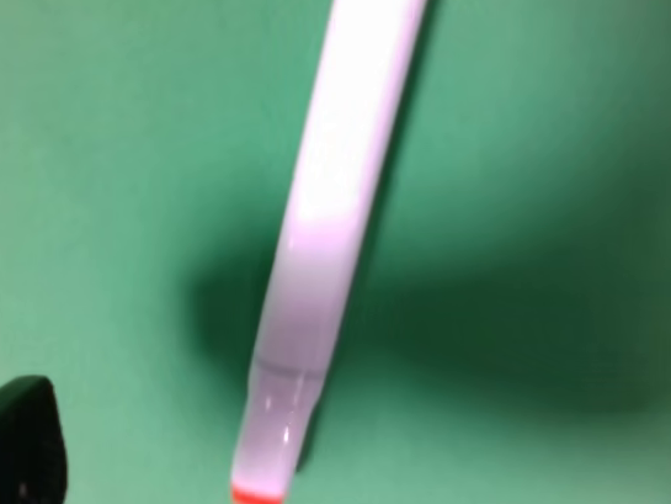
[INFO] camera range to pixel <58, 270>: 6.3 inches
[INFO] camera range to pixel <184, 276>: 6.3 inches
[INFO] camera range to pixel <201, 462>: 7.0 inches
[INFO] camera range to pixel <96, 38>: 5.6 inches
[INFO] camera range to pixel <262, 308>: 6.4 inches
[INFO] camera range to pixel <5, 349>: 6.6 inches
